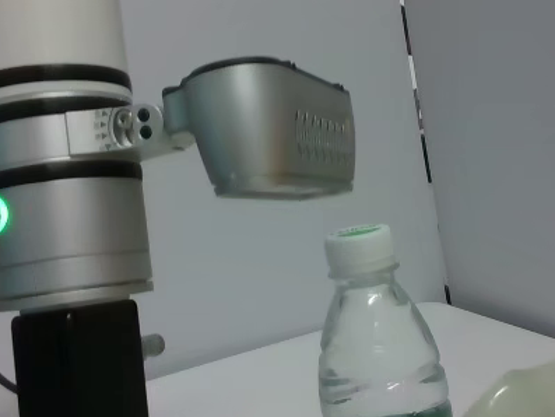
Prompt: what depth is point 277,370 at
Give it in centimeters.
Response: 77.5 cm

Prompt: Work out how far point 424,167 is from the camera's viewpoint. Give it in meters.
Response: 0.900 m

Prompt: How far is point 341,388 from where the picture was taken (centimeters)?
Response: 37.9 cm

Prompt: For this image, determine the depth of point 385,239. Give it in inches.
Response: 14.9 in

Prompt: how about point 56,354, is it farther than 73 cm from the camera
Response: No

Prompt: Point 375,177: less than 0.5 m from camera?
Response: No

